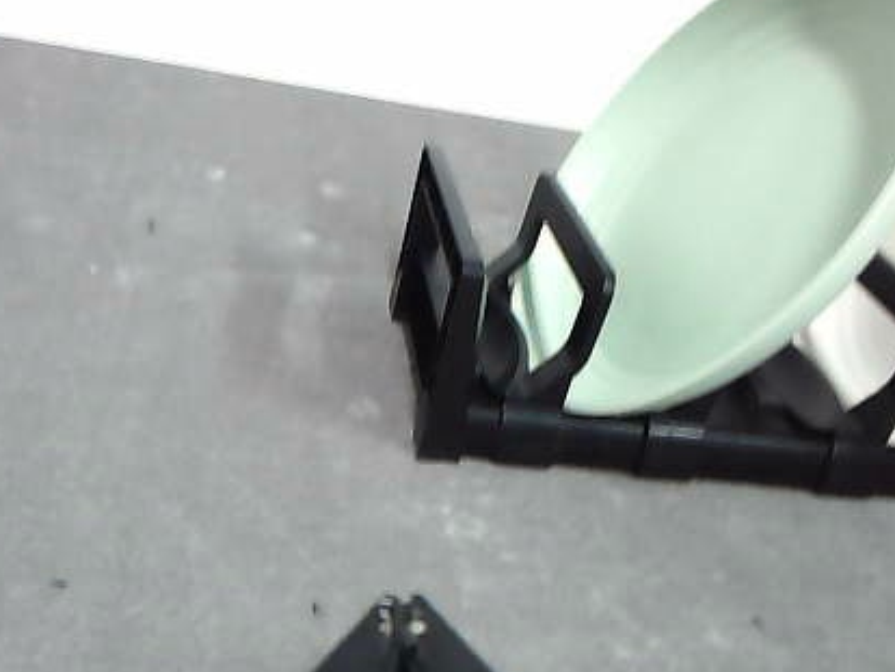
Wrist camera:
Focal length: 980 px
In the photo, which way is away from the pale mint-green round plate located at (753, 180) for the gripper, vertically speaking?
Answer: down
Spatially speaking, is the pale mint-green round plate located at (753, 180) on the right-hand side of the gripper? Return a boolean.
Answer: true
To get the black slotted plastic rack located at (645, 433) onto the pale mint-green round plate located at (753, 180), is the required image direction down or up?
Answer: up
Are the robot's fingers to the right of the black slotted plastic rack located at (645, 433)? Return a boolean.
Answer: false
